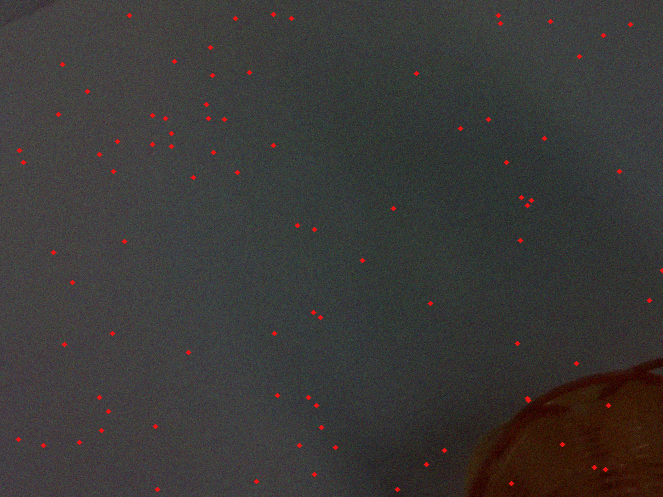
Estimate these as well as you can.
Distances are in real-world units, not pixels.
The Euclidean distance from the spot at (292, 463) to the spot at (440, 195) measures 118 millimeters.
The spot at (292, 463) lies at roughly 209 millimeters from the camera.
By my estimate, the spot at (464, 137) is 268 millimeters from the camera.
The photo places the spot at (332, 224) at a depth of 247 millimeters.
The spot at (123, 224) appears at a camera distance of 242 millimeters.
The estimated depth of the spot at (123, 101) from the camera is 265 millimeters.
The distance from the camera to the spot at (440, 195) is 255 millimeters.
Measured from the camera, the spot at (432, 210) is 252 millimeters away.
